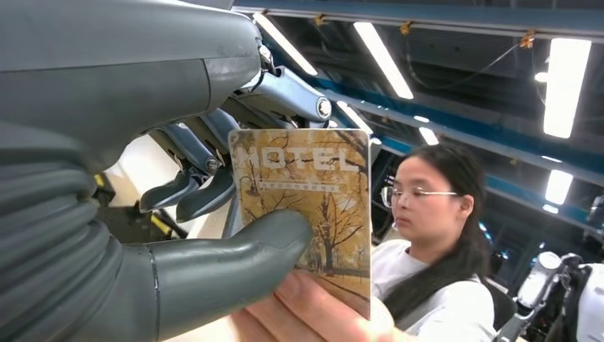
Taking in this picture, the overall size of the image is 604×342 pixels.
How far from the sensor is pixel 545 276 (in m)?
1.49
